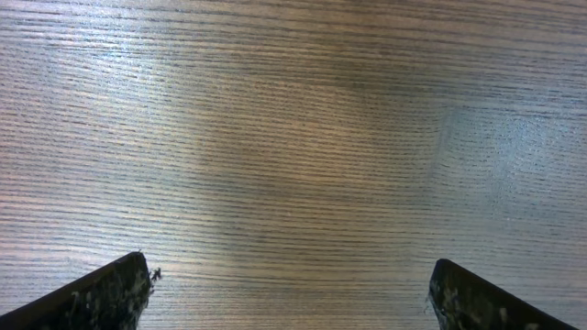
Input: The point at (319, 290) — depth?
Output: 15.7 cm
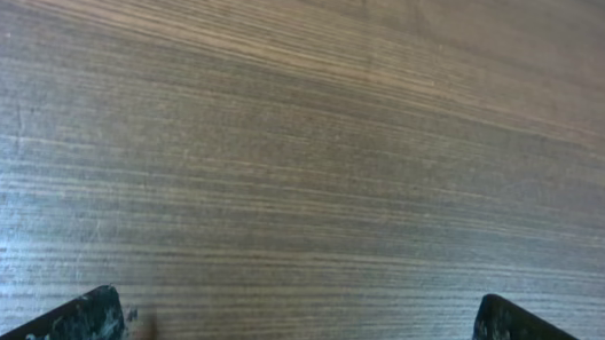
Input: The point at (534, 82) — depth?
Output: 24.3 cm
